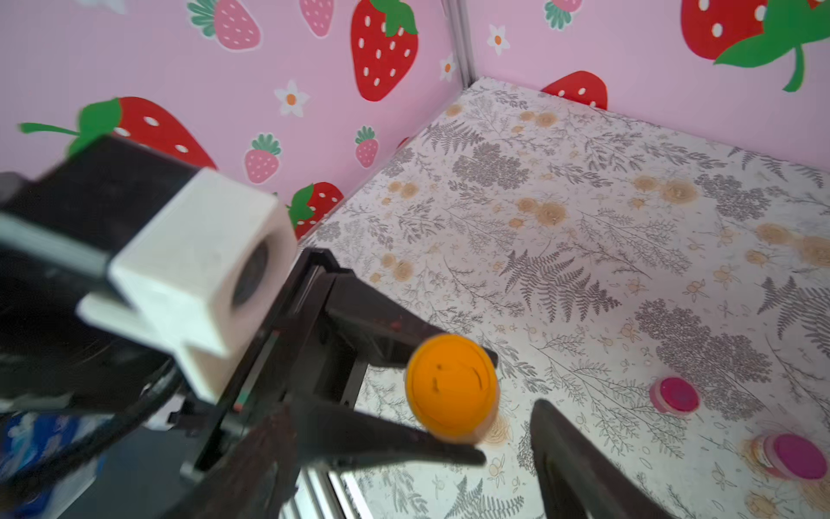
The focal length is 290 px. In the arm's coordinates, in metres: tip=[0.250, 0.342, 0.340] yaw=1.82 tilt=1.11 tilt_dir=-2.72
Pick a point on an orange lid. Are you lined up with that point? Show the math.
Orange lid: pixel (452, 389)
Where the gripper would land if it went straight down: (414, 421)
Offset right in the image ≈ 0.013 m
Offset up in the image ≈ 0.009 m
Image right, in the arm's axes = (cos(yaw), sin(yaw)) = (cos(1.82), sin(1.82)) = (-0.247, 0.969)
Image up, in the arm's axes = (-sin(yaw), cos(yaw)) = (-0.969, -0.247)
Move = offset right · image right + offset up · image up = 0.013 · (-0.247, 0.969) + 0.009 · (-0.969, -0.247) = (-0.012, 0.010) m
Goal = tip + move = (0.250, 0.342) + (-0.012, 0.010) = (0.238, 0.352) m
Length of the move = √((-0.012)² + 0.010²) = 0.016 m
Lined up (within 0.02 m)? 0.016 < 0.02, so yes
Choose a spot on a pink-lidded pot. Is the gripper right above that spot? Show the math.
Pink-lidded pot: pixel (677, 396)
Where the gripper would land if it went straight down: (414, 421)
Offset right in the image ≈ 0.184 m
Offset up in the image ≈ 0.049 m
Image right, in the arm's axes = (cos(yaw), sin(yaw)) = (cos(1.82), sin(1.82)) = (-0.247, 0.969)
Image up, in the arm's axes = (-sin(yaw), cos(yaw)) = (-0.969, -0.247)
Move = offset right · image right + offset up · image up = 0.184 · (-0.247, 0.969) + 0.049 · (-0.969, -0.247) = (-0.093, 0.166) m
Goal = tip + move = (0.250, 0.342) + (-0.093, 0.166) = (0.157, 0.508) m
Length of the move = √((-0.093)² + 0.166²) = 0.190 m
Lined up (within 0.02 m)? 0.190 ≥ 0.02, so no
